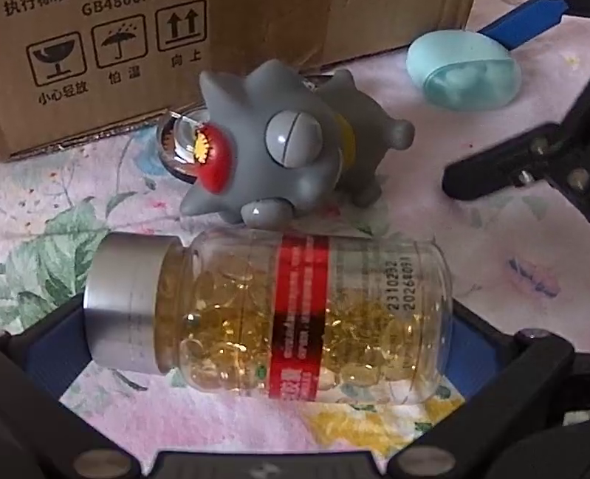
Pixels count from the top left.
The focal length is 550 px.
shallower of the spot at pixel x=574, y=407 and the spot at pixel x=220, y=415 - The spot at pixel x=574, y=407.
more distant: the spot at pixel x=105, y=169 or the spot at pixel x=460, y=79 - The spot at pixel x=460, y=79.
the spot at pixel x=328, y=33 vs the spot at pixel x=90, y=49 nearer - The spot at pixel x=90, y=49.
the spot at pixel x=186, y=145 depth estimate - 20.2cm.
